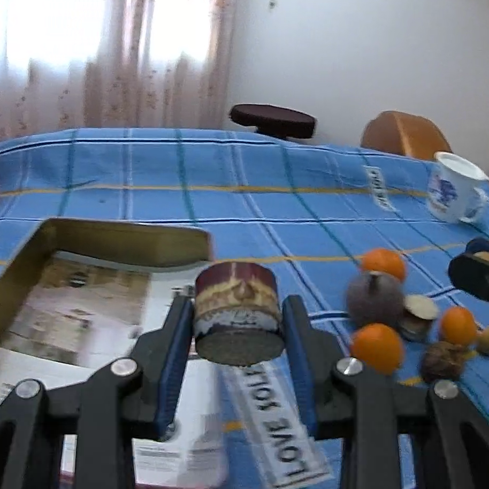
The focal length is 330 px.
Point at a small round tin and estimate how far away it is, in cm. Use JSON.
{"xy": [236, 321], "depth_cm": 10.3}
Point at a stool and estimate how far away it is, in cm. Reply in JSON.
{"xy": [273, 119], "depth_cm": 205.2}
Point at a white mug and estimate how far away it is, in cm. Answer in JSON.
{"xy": [455, 188], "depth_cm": 44.0}
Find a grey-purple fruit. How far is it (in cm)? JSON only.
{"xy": [374, 298], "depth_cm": 22.7}
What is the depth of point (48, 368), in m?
0.171
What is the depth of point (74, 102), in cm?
114.4
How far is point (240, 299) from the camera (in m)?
0.108
